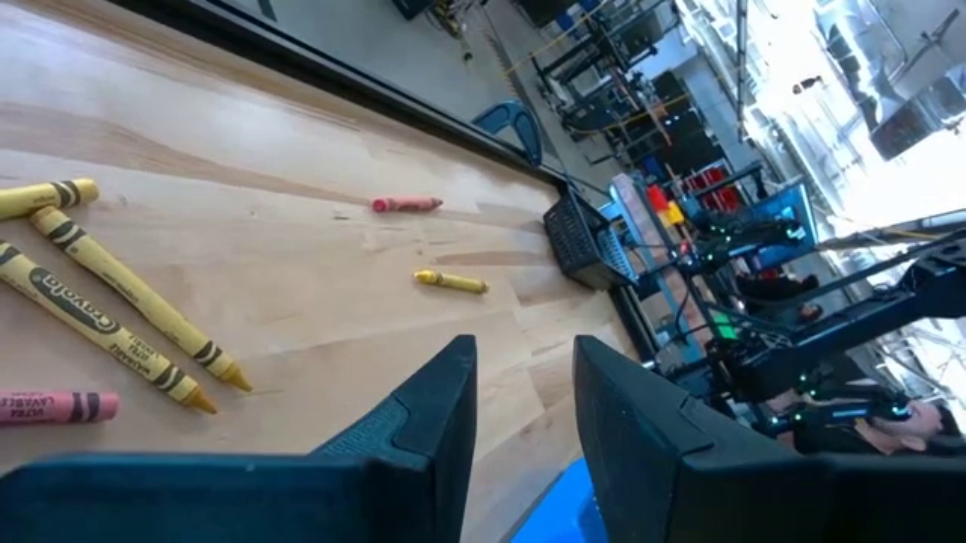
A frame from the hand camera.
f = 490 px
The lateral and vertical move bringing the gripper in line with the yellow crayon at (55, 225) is 15.7 cm to the left and 1.5 cm up.
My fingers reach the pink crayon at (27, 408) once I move 14.0 cm to the left, 2.6 cm down and 1.9 cm forward.
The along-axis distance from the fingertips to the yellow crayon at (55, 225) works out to 6.3 cm.
